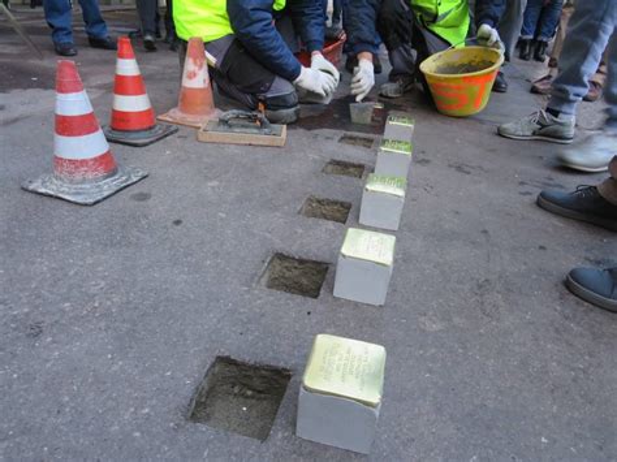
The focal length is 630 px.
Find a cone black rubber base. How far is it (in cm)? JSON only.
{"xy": [85, 189], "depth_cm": 142.6}
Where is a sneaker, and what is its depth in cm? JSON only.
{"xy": [540, 128], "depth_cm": 206.4}
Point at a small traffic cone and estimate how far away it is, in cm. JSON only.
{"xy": [80, 149], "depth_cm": 141.7}
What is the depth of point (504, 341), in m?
1.16
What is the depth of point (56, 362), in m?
1.05
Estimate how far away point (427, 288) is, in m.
1.25
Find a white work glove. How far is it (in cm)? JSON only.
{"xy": [362, 80], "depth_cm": 210.6}
